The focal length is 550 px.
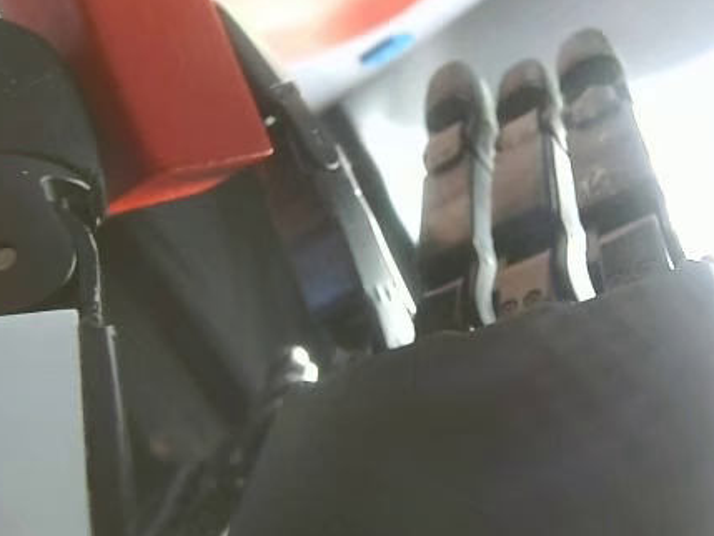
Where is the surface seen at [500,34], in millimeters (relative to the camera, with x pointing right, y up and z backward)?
(117, 192, -433)

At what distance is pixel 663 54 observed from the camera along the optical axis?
0.36 meters

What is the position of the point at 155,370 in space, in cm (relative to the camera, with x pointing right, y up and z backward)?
(-24.6, -12.6, -72.1)

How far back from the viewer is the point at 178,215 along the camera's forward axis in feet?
2.44

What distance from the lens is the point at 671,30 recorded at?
0.35 m

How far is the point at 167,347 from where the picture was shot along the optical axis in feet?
2.39

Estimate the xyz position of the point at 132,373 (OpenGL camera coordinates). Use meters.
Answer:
(-0.269, -0.127, -0.711)

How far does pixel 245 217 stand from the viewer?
78.3 centimetres

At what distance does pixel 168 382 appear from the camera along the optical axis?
2.384ft

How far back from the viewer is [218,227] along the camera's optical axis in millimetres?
765

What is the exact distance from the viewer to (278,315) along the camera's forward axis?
0.80m

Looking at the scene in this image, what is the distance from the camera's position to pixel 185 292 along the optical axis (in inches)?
29.18
